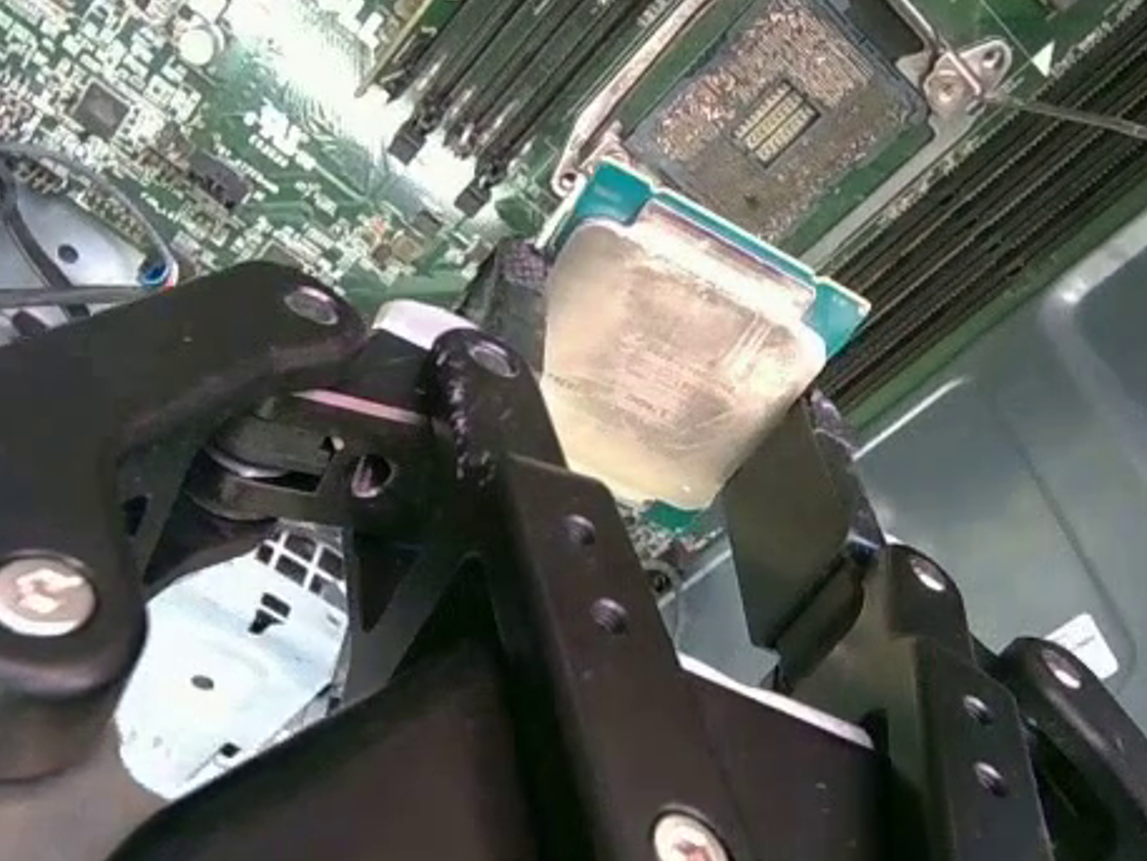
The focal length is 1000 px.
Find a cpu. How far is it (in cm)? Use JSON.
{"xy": [671, 372], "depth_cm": 14.7}
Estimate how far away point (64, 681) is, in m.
0.057
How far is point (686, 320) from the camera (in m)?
0.141
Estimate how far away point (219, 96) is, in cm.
25.2
